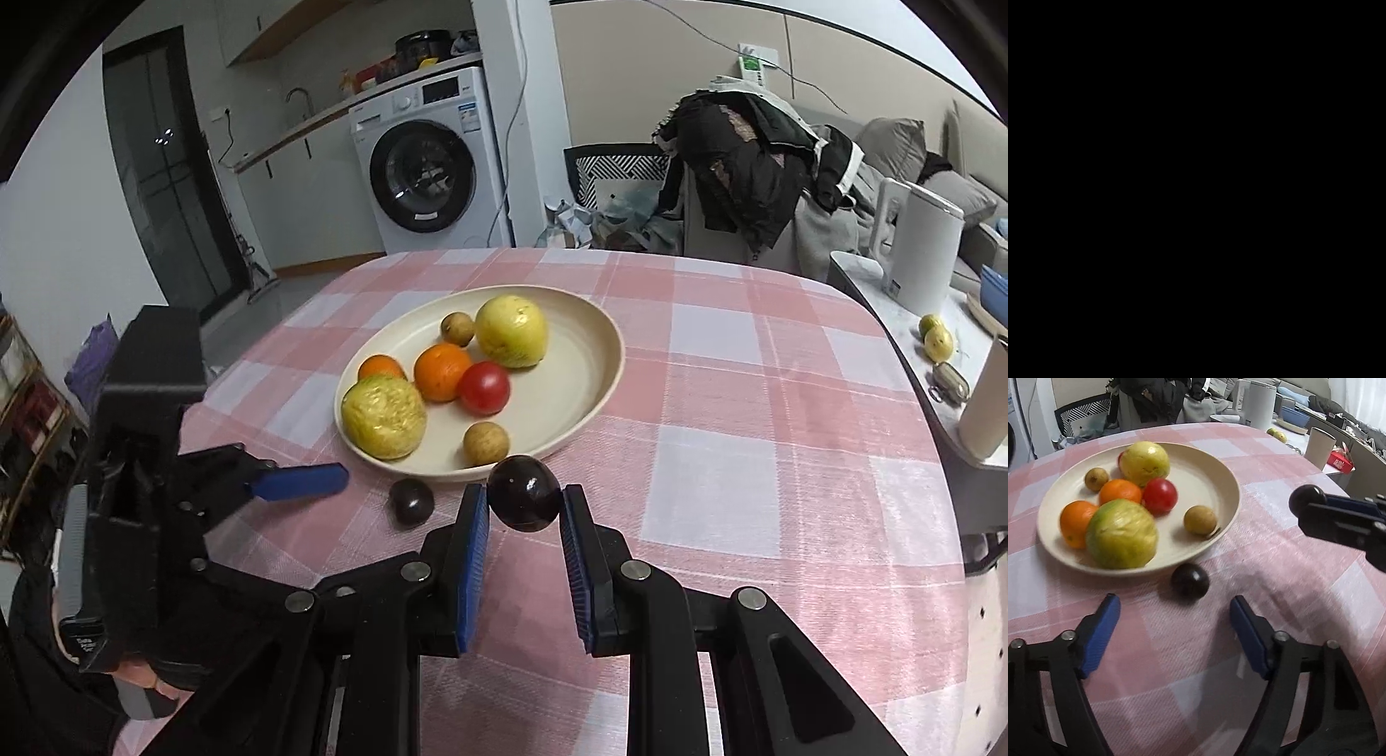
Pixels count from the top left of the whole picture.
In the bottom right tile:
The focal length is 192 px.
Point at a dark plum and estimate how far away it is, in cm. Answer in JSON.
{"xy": [1190, 581], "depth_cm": 13.3}
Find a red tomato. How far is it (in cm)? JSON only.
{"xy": [1160, 495], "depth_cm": 18.2}
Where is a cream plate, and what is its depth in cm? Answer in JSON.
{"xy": [1210, 470], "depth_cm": 23.2}
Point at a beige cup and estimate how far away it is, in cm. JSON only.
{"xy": [1320, 445], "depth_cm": 43.5}
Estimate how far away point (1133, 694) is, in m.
0.095
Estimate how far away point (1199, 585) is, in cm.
13.2
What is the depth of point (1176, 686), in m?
0.100
